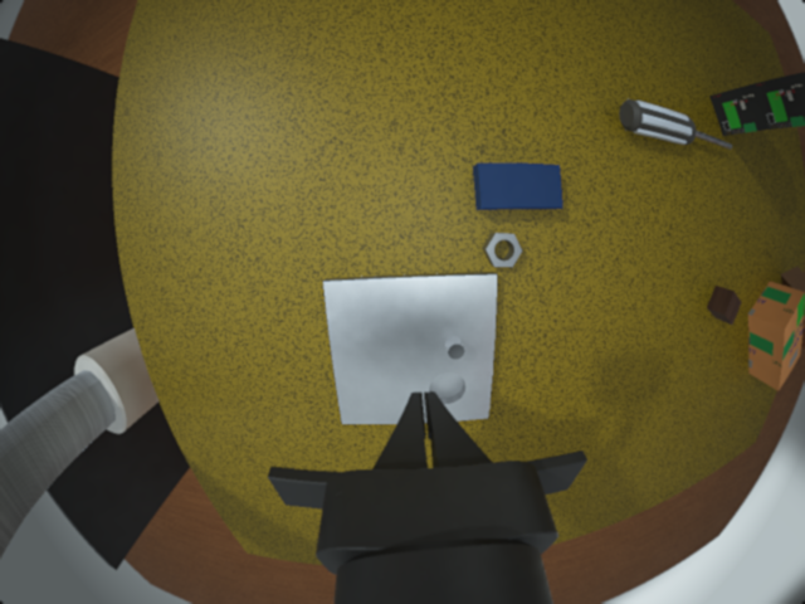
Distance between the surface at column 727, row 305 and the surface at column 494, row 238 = 233mm
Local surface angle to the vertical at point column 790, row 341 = 90°
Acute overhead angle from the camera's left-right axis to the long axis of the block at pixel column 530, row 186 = 5°
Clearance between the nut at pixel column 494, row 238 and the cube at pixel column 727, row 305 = 212mm
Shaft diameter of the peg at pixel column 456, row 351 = 10mm
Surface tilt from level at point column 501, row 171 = 0°
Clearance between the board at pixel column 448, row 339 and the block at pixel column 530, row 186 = 37mm
